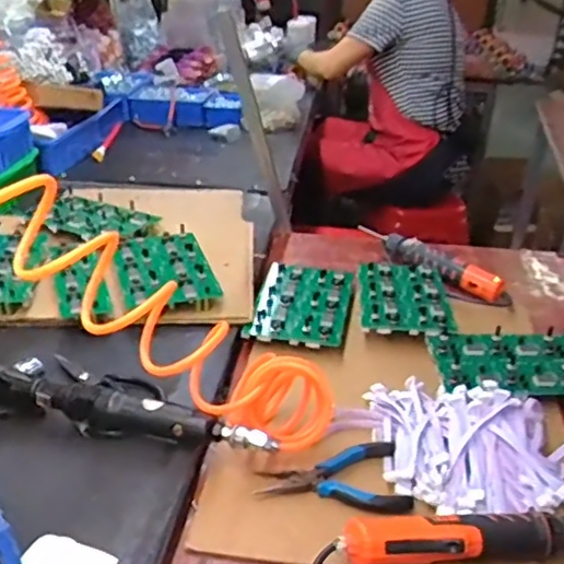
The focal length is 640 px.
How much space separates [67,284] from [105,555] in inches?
17.24

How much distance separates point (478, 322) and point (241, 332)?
41.1cm

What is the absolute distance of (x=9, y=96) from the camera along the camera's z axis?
1390 millimetres

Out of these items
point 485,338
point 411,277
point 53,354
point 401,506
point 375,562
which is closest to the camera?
point 375,562

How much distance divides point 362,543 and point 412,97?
2.19 metres

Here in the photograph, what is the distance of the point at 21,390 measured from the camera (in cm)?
66.8

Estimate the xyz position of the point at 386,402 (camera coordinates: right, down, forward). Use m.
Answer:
(0.124, 0.143, 0.750)

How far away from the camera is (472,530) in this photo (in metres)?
0.55

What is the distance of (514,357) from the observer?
2.788 feet

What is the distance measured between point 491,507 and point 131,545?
34.3 centimetres

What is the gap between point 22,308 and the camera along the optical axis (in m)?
0.86

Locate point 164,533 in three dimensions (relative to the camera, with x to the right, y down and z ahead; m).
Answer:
(-0.105, 0.224, 0.560)

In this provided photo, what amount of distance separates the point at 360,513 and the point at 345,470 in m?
0.06

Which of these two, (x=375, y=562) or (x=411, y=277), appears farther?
(x=411, y=277)

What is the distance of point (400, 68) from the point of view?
7.956ft

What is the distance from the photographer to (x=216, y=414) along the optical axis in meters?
0.65

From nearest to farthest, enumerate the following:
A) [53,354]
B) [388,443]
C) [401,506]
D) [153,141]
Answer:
1. [401,506]
2. [388,443]
3. [53,354]
4. [153,141]

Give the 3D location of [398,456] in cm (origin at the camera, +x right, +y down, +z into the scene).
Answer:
(12.6, 18.8, 67.9)

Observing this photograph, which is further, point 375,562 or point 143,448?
point 143,448

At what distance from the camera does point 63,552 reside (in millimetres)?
535

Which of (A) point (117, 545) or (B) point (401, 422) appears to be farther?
(B) point (401, 422)

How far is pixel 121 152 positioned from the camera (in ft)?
5.51

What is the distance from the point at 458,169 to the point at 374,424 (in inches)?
86.00
